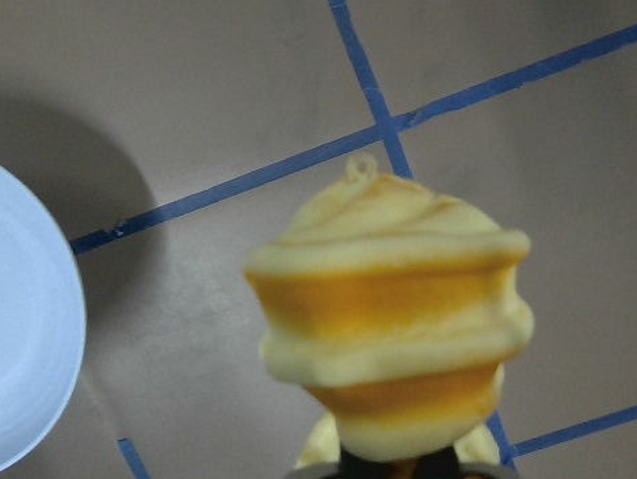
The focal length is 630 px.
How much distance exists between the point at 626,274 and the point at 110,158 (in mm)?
333

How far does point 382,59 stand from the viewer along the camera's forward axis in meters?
0.364

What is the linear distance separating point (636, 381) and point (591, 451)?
59mm

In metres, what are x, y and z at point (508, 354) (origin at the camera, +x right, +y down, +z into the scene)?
(0.036, 0.022, 0.119)

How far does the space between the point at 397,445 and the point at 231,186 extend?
0.950ft

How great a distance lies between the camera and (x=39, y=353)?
42.5 cm

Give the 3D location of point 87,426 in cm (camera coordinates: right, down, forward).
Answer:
(-15.9, 12.9, 44.6)

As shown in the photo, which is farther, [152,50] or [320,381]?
[152,50]

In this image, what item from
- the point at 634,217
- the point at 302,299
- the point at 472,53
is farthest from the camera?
the point at 634,217

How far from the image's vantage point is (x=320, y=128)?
14.88 inches

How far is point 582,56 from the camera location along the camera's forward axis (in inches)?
14.08

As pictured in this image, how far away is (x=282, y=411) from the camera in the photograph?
1.433 feet

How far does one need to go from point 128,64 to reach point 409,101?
16.8 centimetres

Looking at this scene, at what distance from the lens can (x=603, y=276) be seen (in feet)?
1.303

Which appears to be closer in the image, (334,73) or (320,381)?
(320,381)

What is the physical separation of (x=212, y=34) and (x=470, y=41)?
15.1cm

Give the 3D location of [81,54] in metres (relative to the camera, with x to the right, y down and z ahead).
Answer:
(-0.139, -0.109, 0.372)

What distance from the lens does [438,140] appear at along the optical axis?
37.7 cm

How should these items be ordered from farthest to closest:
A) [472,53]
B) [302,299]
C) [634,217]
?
[634,217] → [472,53] → [302,299]

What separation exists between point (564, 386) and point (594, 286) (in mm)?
72

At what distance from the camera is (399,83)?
1.207 ft

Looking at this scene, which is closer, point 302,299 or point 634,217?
point 302,299

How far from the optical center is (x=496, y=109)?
369mm
